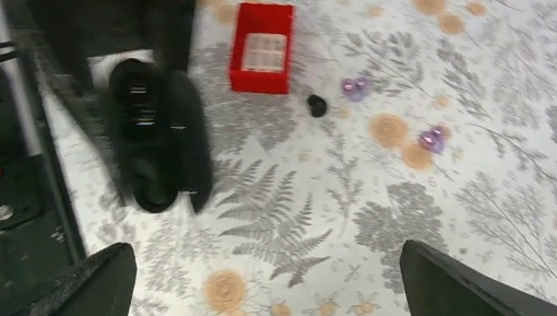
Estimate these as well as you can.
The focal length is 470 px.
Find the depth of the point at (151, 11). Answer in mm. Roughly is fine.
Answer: I'd estimate 191 millimetres.
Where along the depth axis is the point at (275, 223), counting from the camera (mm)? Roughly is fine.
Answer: About 470 millimetres.
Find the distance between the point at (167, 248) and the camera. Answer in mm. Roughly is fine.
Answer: The point at (167, 248) sits about 462 millimetres away.
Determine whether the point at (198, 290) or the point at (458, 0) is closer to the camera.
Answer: The point at (198, 290) is nearer.
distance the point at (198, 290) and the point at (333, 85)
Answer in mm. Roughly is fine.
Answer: Approximately 264 millimetres.
